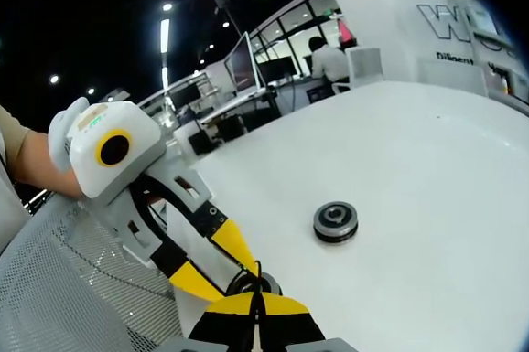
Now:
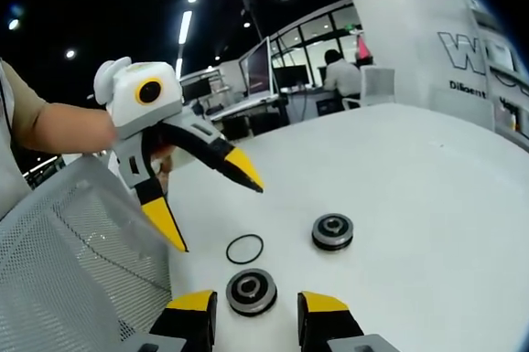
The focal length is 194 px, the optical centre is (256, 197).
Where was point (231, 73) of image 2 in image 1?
[217, 75]
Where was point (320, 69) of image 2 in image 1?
[306, 57]
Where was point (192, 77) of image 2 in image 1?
[180, 84]
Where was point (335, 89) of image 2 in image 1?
[323, 75]
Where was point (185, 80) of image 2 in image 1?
[173, 87]
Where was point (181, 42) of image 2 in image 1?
[163, 51]
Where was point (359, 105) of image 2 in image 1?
[349, 88]
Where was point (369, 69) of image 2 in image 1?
[354, 51]
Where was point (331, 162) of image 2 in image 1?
[326, 148]
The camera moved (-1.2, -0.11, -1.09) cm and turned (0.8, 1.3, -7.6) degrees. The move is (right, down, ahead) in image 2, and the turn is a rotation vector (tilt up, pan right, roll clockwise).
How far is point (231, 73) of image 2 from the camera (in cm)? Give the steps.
Same point in image 1: (217, 75)
Lens distortion: too large to triangulate
Depth by eye ≈ 405.3 cm
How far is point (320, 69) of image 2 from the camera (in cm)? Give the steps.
Same point in image 1: (306, 57)
Lens distortion: too large to triangulate
Depth by eye ≈ 253.6 cm
